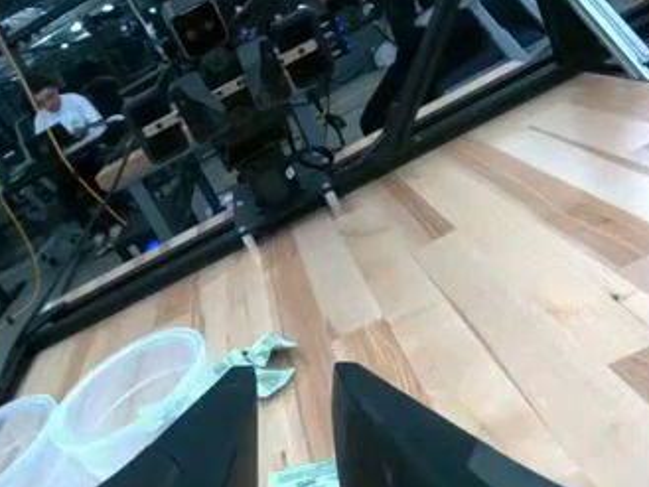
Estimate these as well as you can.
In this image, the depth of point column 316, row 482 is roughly 14 inches.
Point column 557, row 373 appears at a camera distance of 14 inches.
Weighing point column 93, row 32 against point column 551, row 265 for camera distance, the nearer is point column 551, row 265.
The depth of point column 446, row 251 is 21 inches.
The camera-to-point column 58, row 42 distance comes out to 152 inches.
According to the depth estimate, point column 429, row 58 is 29 inches from the camera.
